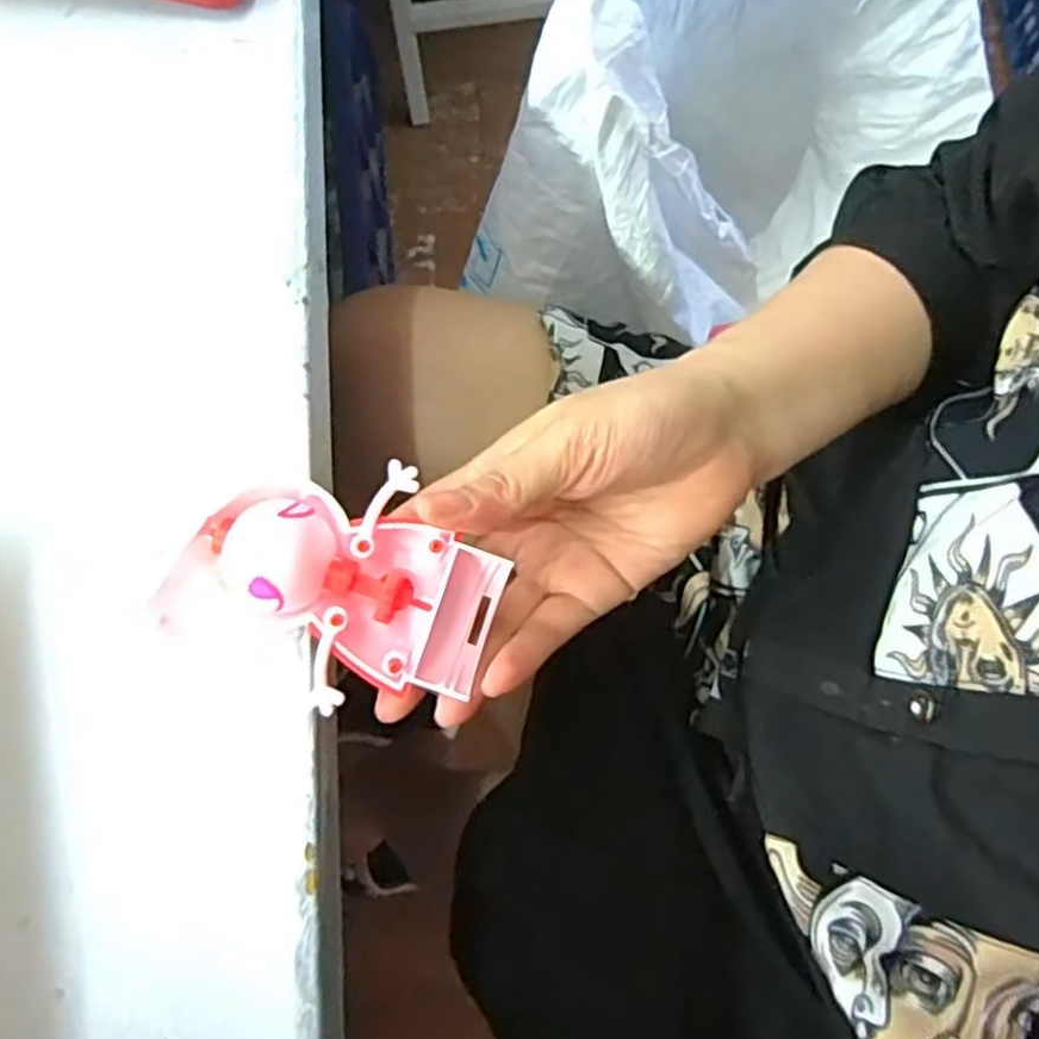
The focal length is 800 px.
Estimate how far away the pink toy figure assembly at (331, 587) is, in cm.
25.2
